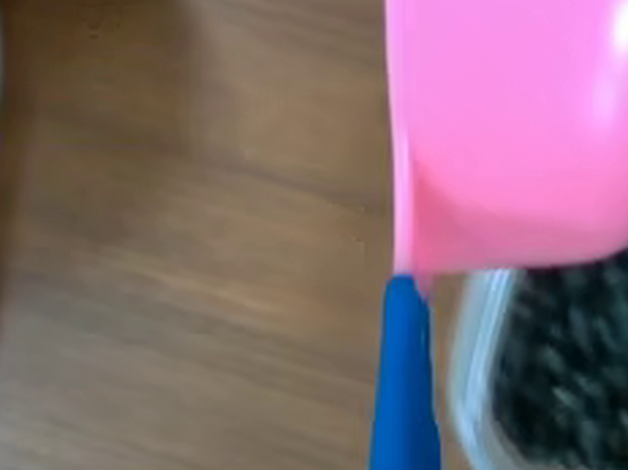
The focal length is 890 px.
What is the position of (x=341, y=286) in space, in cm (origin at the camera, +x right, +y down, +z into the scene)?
(1.1, 1.9, 31.8)

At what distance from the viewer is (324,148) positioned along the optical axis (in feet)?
1.035

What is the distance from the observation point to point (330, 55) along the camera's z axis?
0.313 metres

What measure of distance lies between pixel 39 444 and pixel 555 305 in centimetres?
19.9

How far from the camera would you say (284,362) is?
323 mm

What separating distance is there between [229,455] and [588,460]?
13.3cm

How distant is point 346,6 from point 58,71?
104 mm

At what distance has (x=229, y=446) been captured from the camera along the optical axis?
328 millimetres

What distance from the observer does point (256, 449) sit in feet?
1.073

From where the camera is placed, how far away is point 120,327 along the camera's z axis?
1.081ft

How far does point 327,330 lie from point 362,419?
0.118 ft

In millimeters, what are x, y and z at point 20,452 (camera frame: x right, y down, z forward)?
(-109, 82, 338)

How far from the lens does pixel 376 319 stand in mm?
318

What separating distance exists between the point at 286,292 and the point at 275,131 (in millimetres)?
57

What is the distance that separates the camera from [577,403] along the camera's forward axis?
0.877ft

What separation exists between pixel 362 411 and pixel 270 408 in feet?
0.112

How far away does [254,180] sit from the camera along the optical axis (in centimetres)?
32.0

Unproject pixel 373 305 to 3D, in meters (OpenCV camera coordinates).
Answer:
(0.022, 0.026, 0.318)
